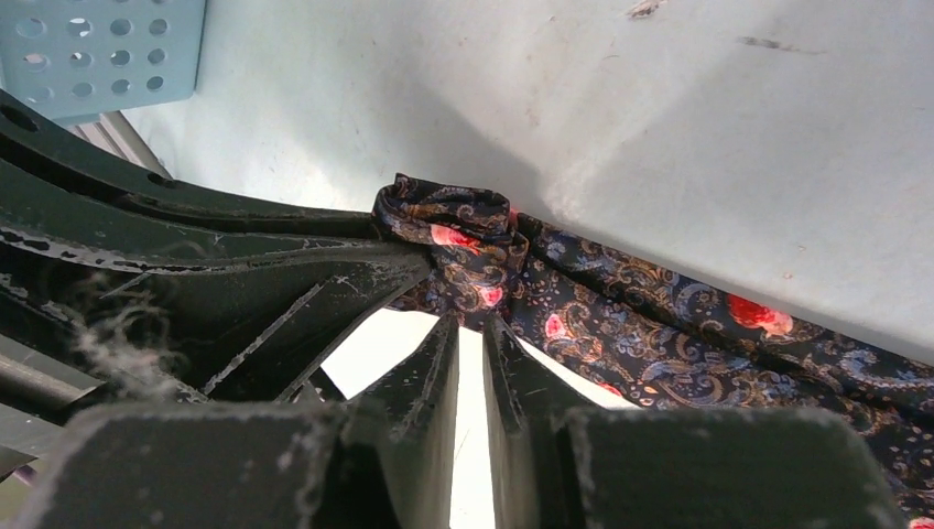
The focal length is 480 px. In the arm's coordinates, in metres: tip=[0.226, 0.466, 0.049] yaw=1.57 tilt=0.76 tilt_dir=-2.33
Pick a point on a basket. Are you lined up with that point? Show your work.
Basket: at (98, 55)
Where the gripper would land, going straight down: (504, 296)
Offset right in the picture ≈ -0.179 m
Offset up in the picture ≈ 0.083 m
Picture right, in the arm's axes = (cos(yaw), sin(yaw)) = (cos(1.57), sin(1.57)) = (0.001, 1.000)
Picture up, in the arm's axes = (-sin(yaw), cos(yaw)) = (-1.000, 0.001)
Move = offset right · picture right + offset up · picture up = -0.179 · (0.001, 1.000) + 0.083 · (-1.000, 0.001) = (-0.083, -0.179) m
New position = tip + move = (0.226, 0.466) + (-0.083, -0.179) = (0.143, 0.287) m
Length of the move = √((-0.083)² + (-0.179)²) = 0.197 m
Lined up (within 0.02 m)? 0.197 ≥ 0.02, so no
